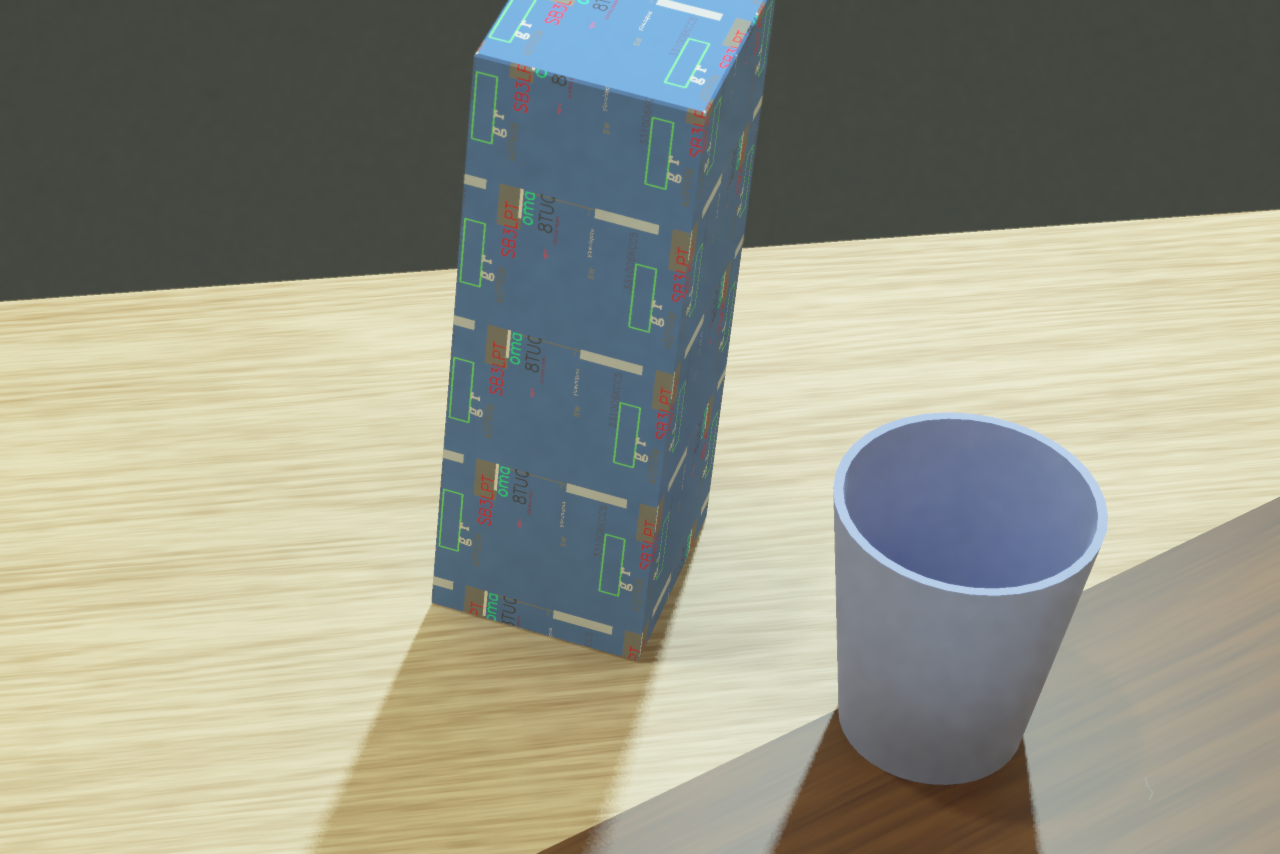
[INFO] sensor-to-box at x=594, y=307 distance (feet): 4.1
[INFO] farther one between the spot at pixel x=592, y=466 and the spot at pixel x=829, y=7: spot at pixel x=829, y=7
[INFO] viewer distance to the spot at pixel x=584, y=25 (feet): 4.0
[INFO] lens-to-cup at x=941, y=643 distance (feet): 4.1
